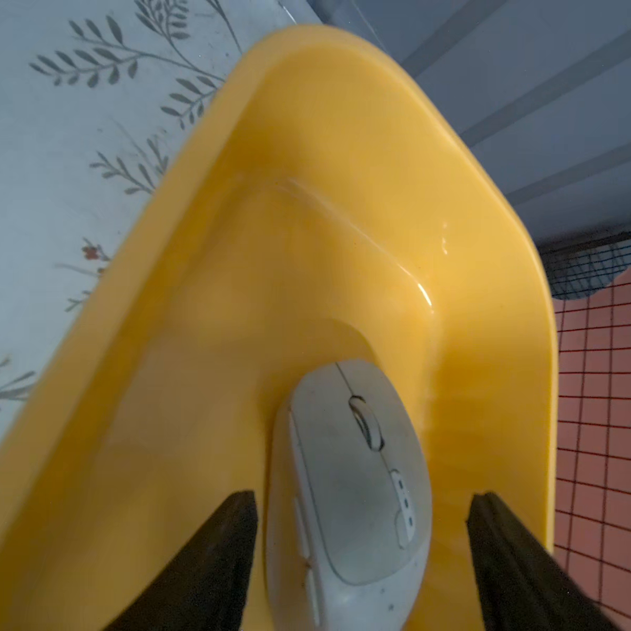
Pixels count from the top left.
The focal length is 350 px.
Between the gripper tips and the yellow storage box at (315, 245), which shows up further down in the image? the gripper tips
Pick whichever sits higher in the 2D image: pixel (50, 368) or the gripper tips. pixel (50, 368)
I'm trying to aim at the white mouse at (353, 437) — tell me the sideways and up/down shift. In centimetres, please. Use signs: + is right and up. [-0.5, 0.2]
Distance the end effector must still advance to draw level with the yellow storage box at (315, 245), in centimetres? 8.3
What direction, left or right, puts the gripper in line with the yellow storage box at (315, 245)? left
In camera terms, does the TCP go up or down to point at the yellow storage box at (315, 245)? up
